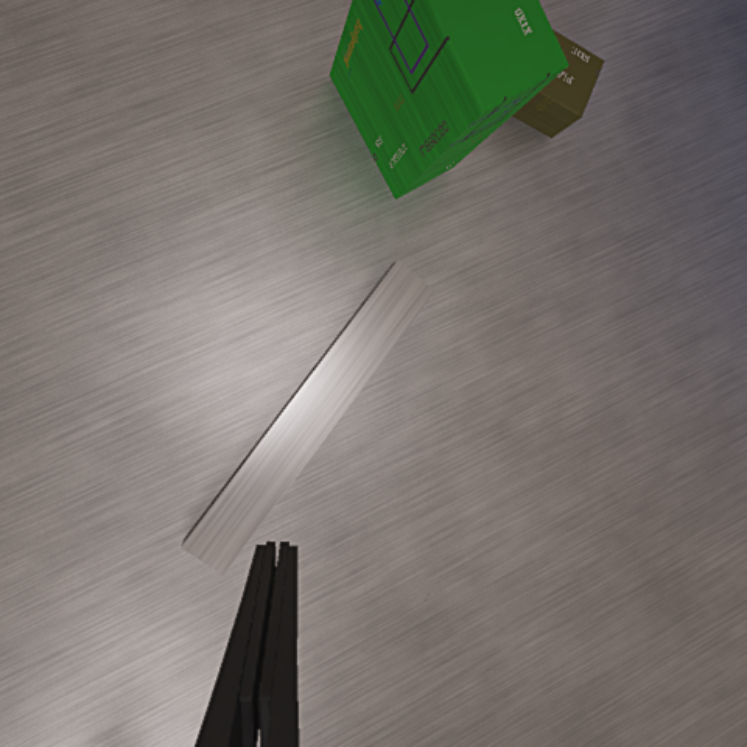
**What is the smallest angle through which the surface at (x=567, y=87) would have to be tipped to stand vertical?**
90 degrees

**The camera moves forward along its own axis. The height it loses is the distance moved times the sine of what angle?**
75 degrees

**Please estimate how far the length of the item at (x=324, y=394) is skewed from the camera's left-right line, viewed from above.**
52 degrees

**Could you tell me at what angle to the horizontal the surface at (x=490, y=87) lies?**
0 degrees

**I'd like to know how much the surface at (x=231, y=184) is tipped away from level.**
0 degrees

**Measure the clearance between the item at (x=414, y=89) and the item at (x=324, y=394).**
3.1 cm

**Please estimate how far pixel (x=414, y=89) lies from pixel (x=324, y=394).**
12.8 cm

